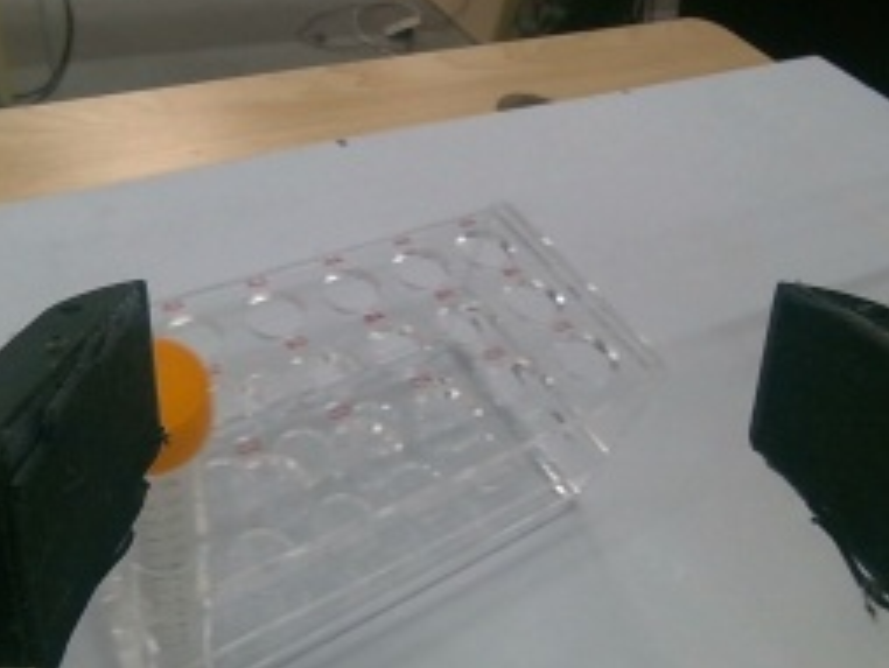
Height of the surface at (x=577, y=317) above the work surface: 0.07 m.
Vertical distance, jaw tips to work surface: 0.14 m.
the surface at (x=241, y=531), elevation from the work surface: 0.07 m.
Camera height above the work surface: 0.22 m.
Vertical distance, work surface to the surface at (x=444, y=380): 0.07 m.
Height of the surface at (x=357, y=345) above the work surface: 0.07 m.
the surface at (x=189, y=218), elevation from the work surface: 0.00 m.
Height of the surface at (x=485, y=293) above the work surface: 0.07 m.
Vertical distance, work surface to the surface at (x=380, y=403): 0.07 m.
